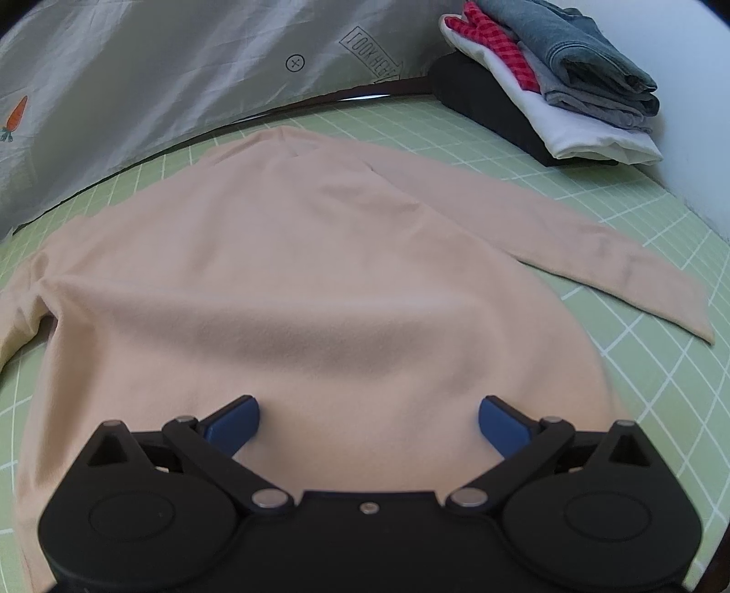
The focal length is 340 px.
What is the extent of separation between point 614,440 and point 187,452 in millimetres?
105

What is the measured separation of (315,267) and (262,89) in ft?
1.139

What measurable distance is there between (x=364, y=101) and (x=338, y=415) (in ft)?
1.719

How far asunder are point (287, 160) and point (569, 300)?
0.293 m

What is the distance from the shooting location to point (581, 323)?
0.616ft

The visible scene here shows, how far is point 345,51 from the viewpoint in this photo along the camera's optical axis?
1.231ft

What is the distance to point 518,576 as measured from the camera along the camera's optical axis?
3.6cm

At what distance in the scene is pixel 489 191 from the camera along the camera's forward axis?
0.285 metres

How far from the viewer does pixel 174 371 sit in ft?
0.513

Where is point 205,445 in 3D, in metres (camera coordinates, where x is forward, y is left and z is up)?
(0.070, 0.040, -0.031)

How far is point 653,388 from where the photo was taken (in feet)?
0.507

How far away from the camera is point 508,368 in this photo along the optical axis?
0.521 feet

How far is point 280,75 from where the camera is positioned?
37.1 centimetres

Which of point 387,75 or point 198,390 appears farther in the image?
point 387,75

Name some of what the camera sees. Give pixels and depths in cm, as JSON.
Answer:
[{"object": "grey printed sheet", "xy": [160, 78], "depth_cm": 30.2}, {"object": "green grid mat", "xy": [639, 192], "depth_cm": 33.6}]

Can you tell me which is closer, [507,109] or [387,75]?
[507,109]

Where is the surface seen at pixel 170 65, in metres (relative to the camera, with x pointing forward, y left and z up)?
(0.297, 0.268, 0.333)

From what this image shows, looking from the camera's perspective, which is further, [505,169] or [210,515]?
[505,169]
